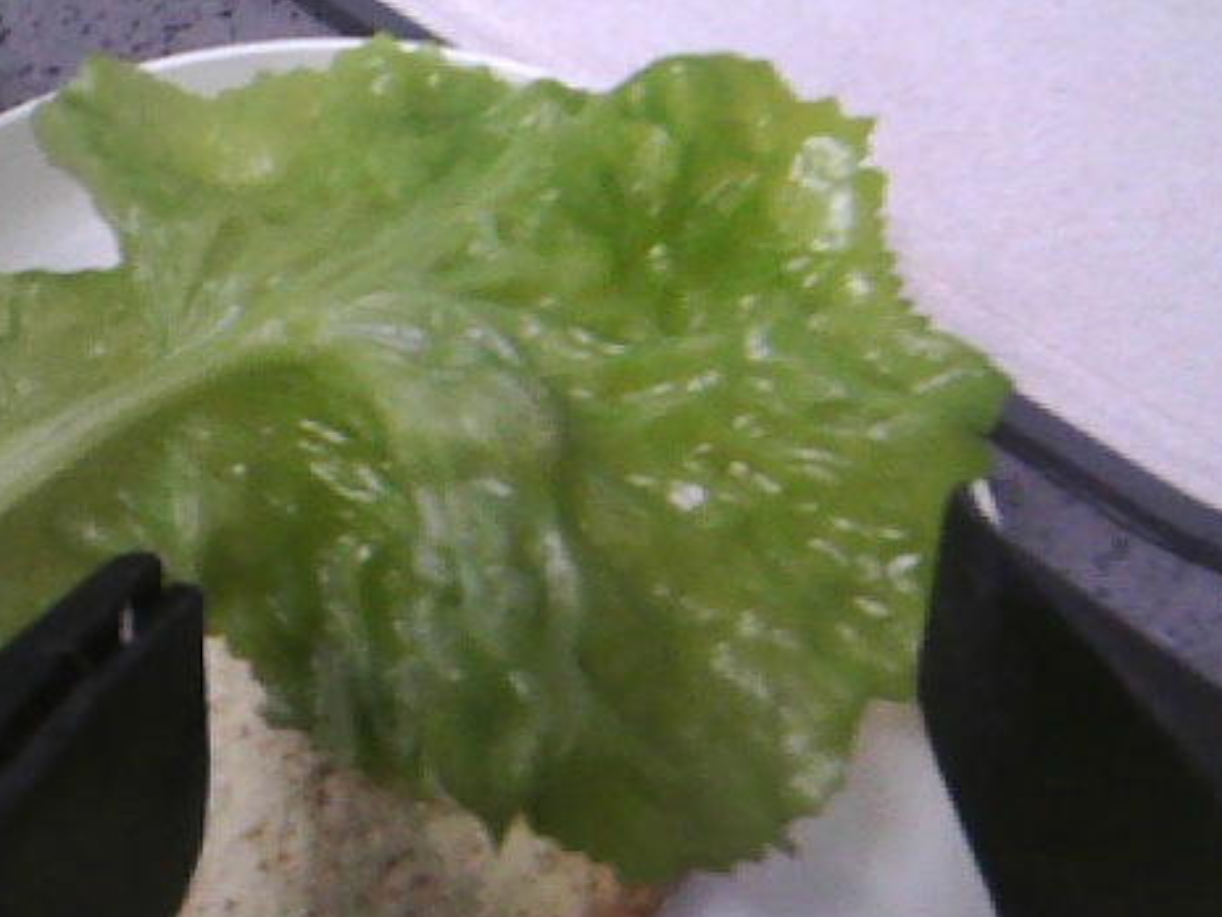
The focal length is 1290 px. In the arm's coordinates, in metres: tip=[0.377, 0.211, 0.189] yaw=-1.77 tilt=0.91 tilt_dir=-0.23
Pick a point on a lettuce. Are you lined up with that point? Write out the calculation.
Lettuce: pixel (535, 412)
Going straight down, the gripper lands at: (559, 690)
Gap right in the picture ≈ -0.003 m
Gap up in the picture ≈ 0.028 m
Picture right, in the arm's axes = (cos(yaw), sin(yaw)) = (cos(-1.77), sin(-1.77)) = (-0.198, -0.980)
Picture up, in the arm's axes = (-sin(yaw), cos(yaw)) = (0.980, -0.198)
Move = gap right × picture right + gap up × picture up = -0.003 × (-0.198, -0.980) + 0.028 × (0.980, -0.198) = (0.028, -0.003) m
Target = tip + move = (0.377, 0.211) + (0.028, -0.003) = (0.405, 0.208) m
Distance to move = √(0.028² + (-0.003)²) = 0.028 m
Lined up (within 0.02 m)? 0.028 ≥ 0.02, so no
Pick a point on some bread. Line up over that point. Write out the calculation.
Bread: pixel (314, 860)
Going straight down, the gripper lands at: (559, 690)
Gap right in the picture ≈ -0.027 m
Gap up in the picture ≈ -0.012 m
Picture right, in the arm's axes = (cos(yaw), sin(yaw)) = (cos(-1.77), sin(-1.77)) = (-0.198, -0.980)
Picture up, in the arm's axes = (-sin(yaw), cos(yaw)) = (0.980, -0.198)
Move = gap right × picture right + gap up × picture up = -0.027 × (-0.198, -0.980) + (-0.012) × (0.980, -0.198) = (-0.006, 0.029) m
Target = tip + move = (0.377, 0.211) + (-0.006, 0.029) = (0.371, 0.240) m
Distance to move = √((-0.006)² + 0.029²) = 0.030 m
Lined up before the move (within 0.02 m)? 0.030 ≥ 0.02, so no
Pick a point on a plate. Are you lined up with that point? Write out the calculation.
Plate: pixel (875, 873)
Going straight down, the gripper lands at: (559, 690)
Gap right in the picture ≈ 0.039 m
Gap up in the picture ≈ -0.012 m
Picture right, in the arm's axes = (cos(yaw), sin(yaw)) = (cos(-1.77), sin(-1.77)) = (-0.198, -0.980)
Picture up, in the arm's axes = (-sin(yaw), cos(yaw)) = (0.980, -0.198)
Move = gap right × picture right + gap up × picture up = 0.039 × (-0.198, -0.980) + (-0.012) × (0.980, -0.198) = (-0.019, -0.036) m
Target = tip + move = (0.377, 0.211) + (-0.019, -0.036) = (0.358, 0.175) m
Distance to move = √((-0.019)² + (-0.036)²) = 0.041 m
Lined up (within 0.02 m)? 0.041 ≥ 0.02, so no
